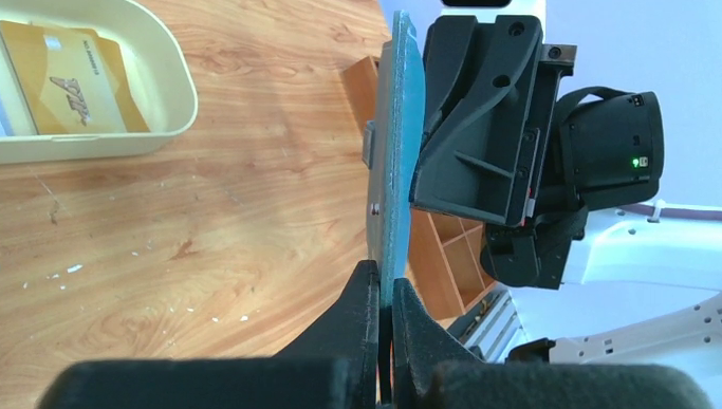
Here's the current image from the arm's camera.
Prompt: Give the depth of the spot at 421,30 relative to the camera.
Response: approximately 83.5 centimeters

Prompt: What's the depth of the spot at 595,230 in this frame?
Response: approximately 31.6 centimeters

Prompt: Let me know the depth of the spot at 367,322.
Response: approximately 9.8 centimeters

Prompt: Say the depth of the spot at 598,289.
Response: approximately 74.8 centimeters

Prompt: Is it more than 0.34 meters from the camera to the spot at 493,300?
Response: yes

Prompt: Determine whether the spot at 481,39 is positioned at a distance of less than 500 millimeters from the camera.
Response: yes

